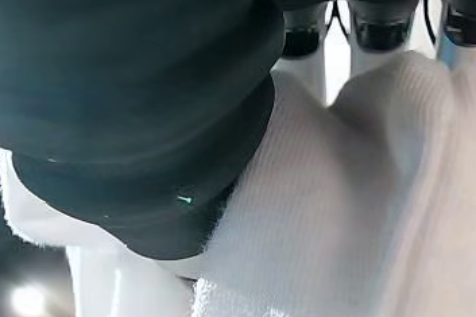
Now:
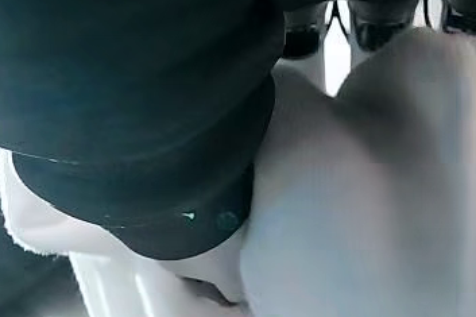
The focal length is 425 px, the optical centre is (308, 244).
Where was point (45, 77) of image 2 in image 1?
on the gripper
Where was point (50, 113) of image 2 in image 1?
on the gripper
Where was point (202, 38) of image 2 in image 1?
on the gripper
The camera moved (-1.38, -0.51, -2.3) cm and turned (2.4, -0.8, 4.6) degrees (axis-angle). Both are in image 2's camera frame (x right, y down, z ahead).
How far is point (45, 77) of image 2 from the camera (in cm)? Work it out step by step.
Match in image 1: it moves with the camera, so can't triangulate
Estimated depth ≈ 5.2 cm
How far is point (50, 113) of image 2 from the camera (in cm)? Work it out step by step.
Match in image 1: it moves with the camera, so can't triangulate
Estimated depth ≈ 5.6 cm
